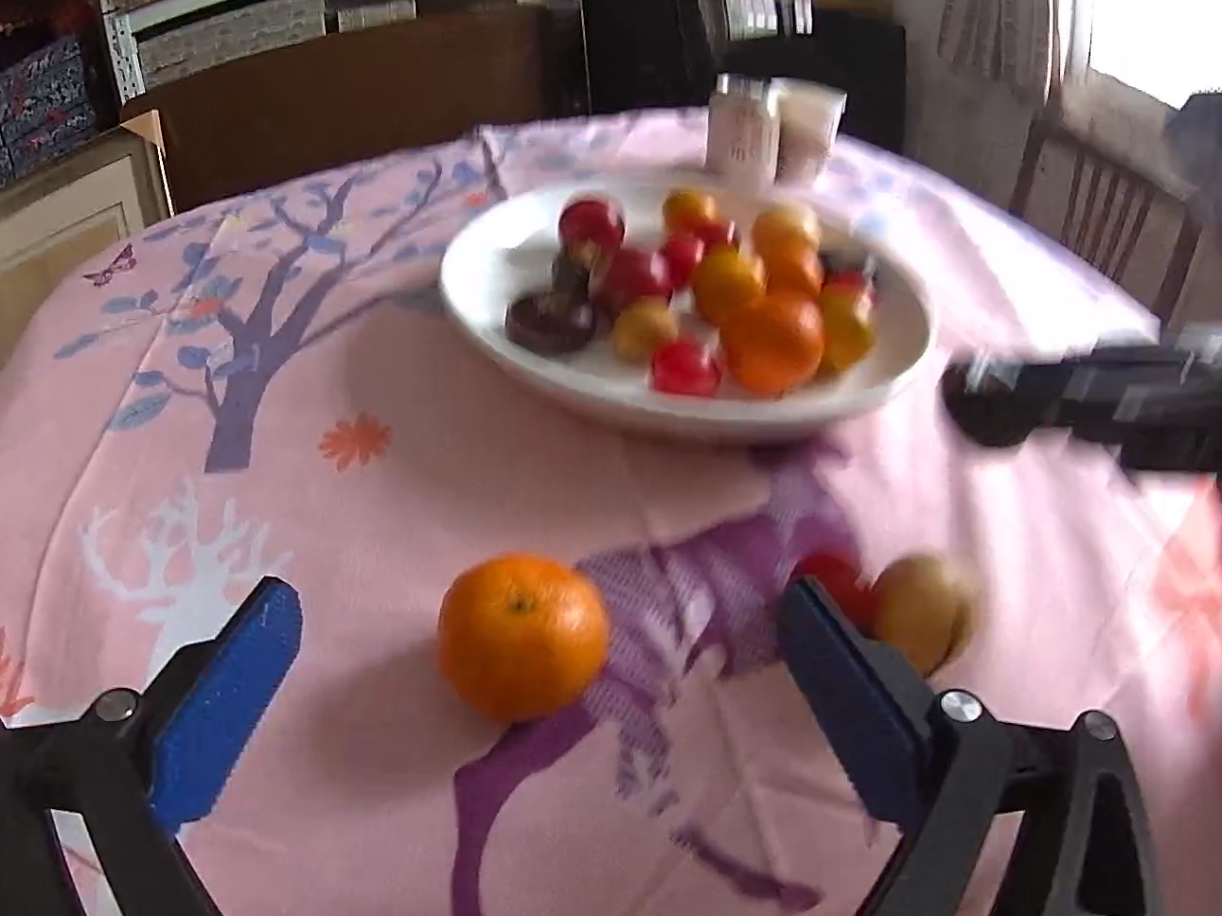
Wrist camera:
Which is at a greater distance from the camera, the pink tablecloth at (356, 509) or the pale yellow fruit? Use a full sentence.
As for the pink tablecloth and the pale yellow fruit, the farther away is the pink tablecloth.
Check whether the small orange measures more than 110mm from side to side.
No.
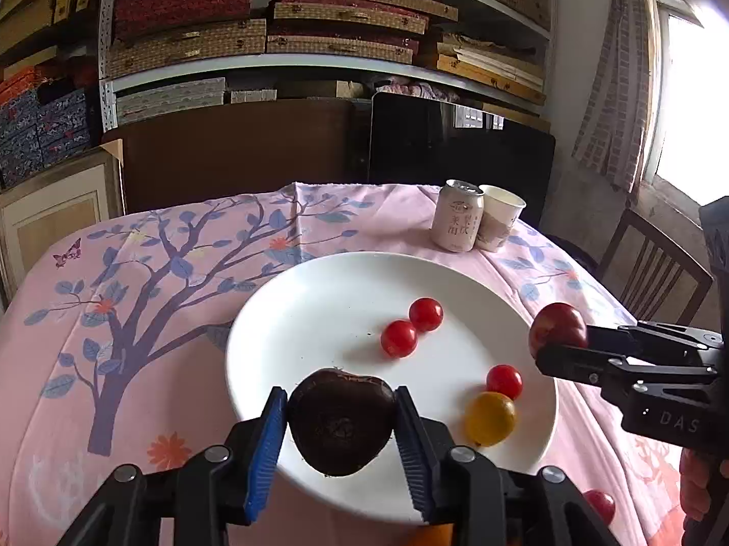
Which is at a greater distance from the camera, the wide white round plate or the white paper cup? Use a full sentence.
As for the wide white round plate and the white paper cup, the farther away is the white paper cup.
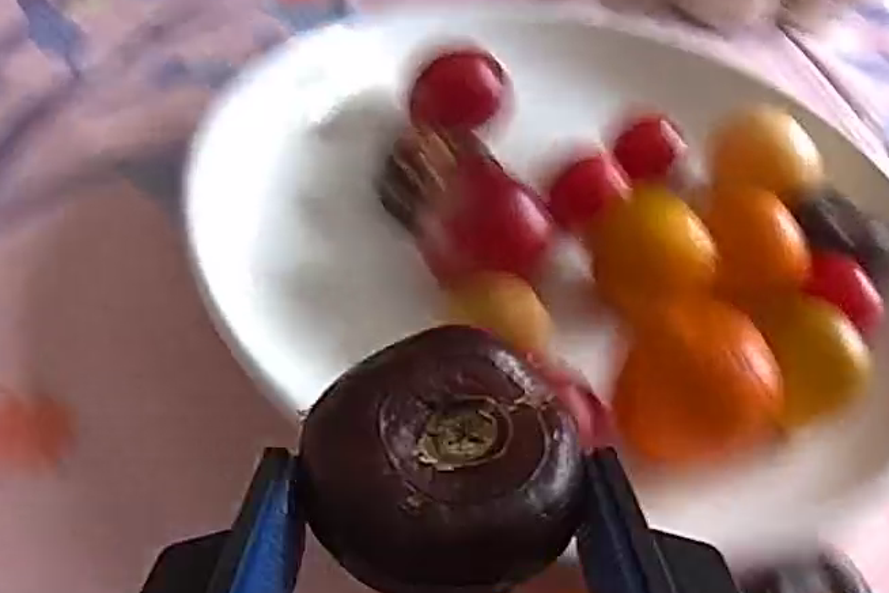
Which is at a greater distance from the camera, the dark purple round fruit or the white plate? Use a full sentence.
As for the dark purple round fruit and the white plate, the farther away is the white plate.
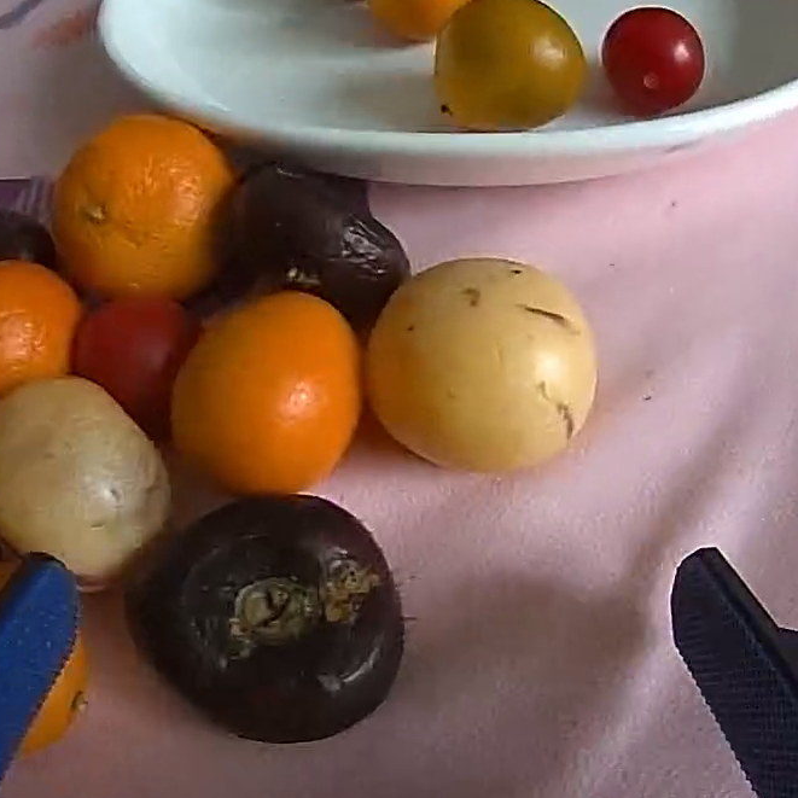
Which is at a greater distance from the camera, the large pale yellow fruit at (483, 363) or the dark purple fruit at (272, 615)? Use a full sentence.
As for the large pale yellow fruit at (483, 363) and the dark purple fruit at (272, 615), the farther away is the large pale yellow fruit.
